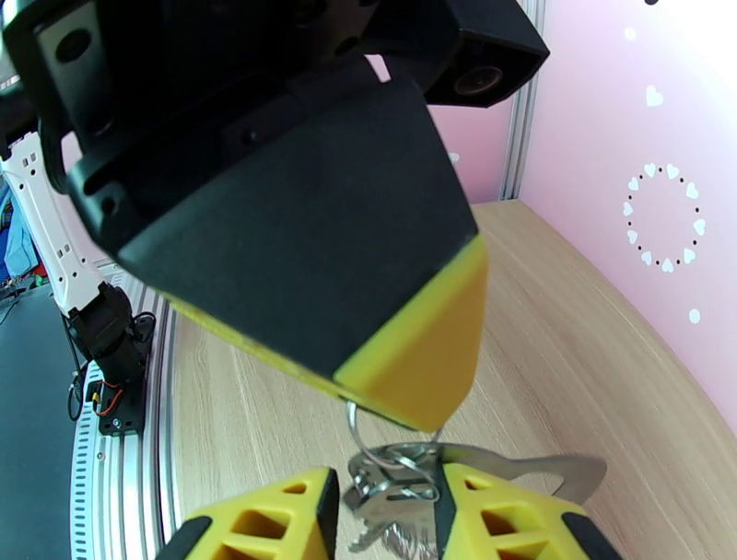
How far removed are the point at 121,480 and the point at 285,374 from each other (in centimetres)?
25.2

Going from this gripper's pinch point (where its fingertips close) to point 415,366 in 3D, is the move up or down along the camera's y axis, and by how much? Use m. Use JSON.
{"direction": "up", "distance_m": 0.037}

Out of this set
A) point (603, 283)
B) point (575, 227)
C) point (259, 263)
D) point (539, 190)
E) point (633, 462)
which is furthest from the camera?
point (539, 190)

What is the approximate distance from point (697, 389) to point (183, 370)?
0.73 meters

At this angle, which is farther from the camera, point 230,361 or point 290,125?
point 230,361

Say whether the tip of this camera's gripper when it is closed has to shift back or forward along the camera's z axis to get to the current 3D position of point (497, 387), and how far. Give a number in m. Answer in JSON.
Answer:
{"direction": "forward", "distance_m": 0.348}

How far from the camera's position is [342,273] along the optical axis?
55 millimetres

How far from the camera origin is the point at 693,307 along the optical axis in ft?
1.41

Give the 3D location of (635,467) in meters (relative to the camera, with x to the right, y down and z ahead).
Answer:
(0.297, 0.207, 0.336)

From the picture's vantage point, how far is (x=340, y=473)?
1.162ft

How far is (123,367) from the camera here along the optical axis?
398 mm

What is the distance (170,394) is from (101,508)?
0.18 meters

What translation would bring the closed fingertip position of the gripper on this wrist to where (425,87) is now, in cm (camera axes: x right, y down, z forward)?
(1.1, -11.1, 1.6)

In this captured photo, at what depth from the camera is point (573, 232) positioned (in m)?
0.69

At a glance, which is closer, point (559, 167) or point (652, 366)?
point (652, 366)

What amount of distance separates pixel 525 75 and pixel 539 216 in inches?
27.79

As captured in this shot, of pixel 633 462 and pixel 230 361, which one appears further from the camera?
pixel 230 361

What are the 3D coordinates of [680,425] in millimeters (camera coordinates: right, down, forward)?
(403, 182, 368)

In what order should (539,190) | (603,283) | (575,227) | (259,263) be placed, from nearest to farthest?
1. (259,263)
2. (603,283)
3. (575,227)
4. (539,190)

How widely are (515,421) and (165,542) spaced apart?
0.41 meters

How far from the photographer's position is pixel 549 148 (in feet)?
2.29

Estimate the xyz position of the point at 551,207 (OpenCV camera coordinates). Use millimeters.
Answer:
(355, -171, 738)

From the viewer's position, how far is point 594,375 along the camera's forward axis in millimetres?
445

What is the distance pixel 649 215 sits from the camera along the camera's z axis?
49.4cm

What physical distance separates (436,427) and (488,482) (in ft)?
0.06

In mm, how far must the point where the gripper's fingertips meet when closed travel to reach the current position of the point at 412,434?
323

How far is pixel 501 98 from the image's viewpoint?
12.3 cm
